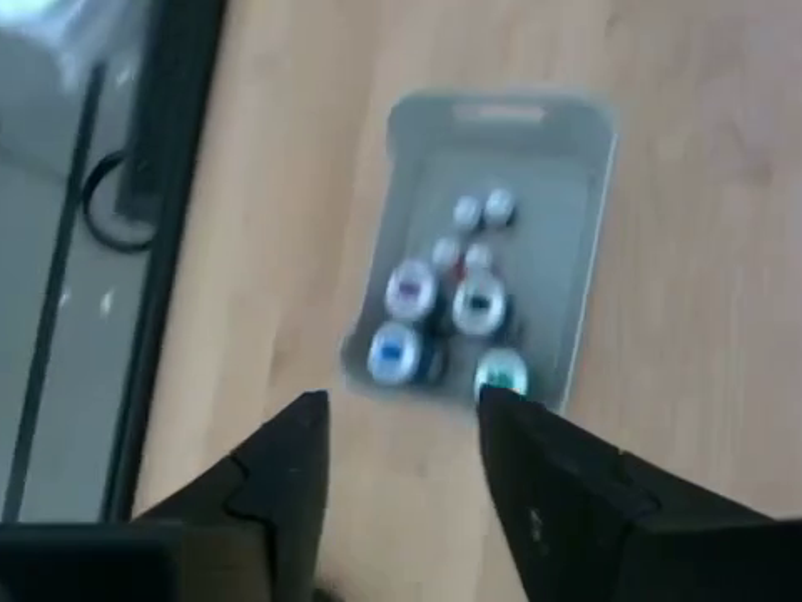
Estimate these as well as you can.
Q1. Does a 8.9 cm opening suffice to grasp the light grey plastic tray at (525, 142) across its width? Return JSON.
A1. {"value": false}

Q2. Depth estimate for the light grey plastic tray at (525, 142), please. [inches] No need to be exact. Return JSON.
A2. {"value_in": 15}

